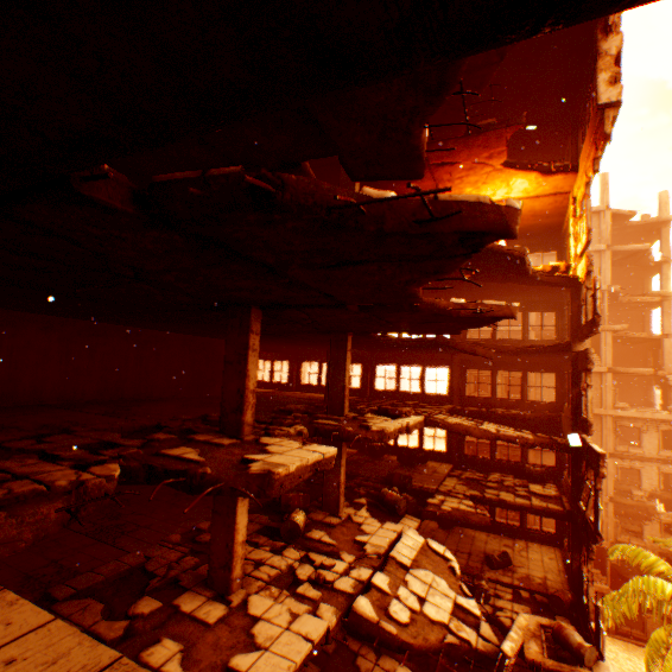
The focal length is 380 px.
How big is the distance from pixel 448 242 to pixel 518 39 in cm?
228

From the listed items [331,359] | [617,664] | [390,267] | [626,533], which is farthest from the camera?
[626,533]

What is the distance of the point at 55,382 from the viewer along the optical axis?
11.5m

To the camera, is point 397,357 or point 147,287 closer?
point 147,287

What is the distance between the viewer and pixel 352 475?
16.6 m

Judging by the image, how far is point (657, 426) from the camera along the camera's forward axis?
2713cm

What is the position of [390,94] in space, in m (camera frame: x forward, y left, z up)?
(5.04, -0.71, 3.19)

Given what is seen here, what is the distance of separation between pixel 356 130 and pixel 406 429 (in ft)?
27.2

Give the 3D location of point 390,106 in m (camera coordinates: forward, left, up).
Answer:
(5.21, -0.73, 3.14)

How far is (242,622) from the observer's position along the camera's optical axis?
21.6 ft

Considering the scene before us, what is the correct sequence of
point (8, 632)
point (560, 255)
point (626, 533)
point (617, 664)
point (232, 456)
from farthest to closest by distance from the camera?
point (626, 533)
point (617, 664)
point (560, 255)
point (232, 456)
point (8, 632)

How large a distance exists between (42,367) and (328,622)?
1053 centimetres

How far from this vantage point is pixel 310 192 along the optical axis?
10.1 ft

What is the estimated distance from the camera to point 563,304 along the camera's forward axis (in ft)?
59.4

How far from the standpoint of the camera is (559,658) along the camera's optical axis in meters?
10.6

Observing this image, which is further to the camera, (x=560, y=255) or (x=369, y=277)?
(x=560, y=255)

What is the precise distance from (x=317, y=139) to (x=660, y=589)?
20307 millimetres

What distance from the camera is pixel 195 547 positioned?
9.16 metres

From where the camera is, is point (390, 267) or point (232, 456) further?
point (232, 456)

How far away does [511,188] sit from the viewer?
1457 centimetres

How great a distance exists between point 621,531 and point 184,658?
116ft

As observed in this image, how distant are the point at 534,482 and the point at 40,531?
18.8m

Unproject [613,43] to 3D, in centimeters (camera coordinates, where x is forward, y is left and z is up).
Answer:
(996, -715, 756)
